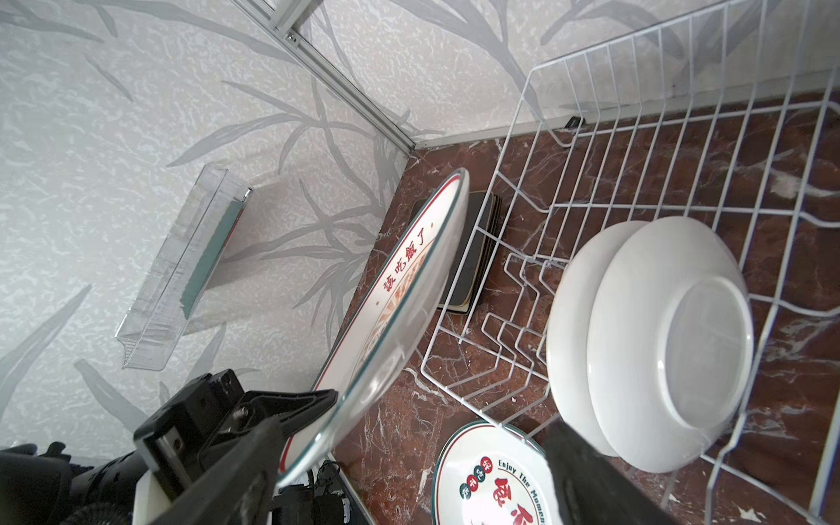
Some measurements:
Q: How far do I shift left or right to line up with the round plate near (491,485)? In cm, please. Answer in JSON. Positive means left.
A: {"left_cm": -11.2}
Q: In this wrist-cam shot, should you move up or down to point straight at the round plate near (491,485)? Answer in JSON.
A: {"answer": "down"}
Q: What's the forward offset of the round plate near (491,485) from the fingertips along the tool axis? In cm, please. Answer in JSON.
A: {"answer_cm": 16.3}
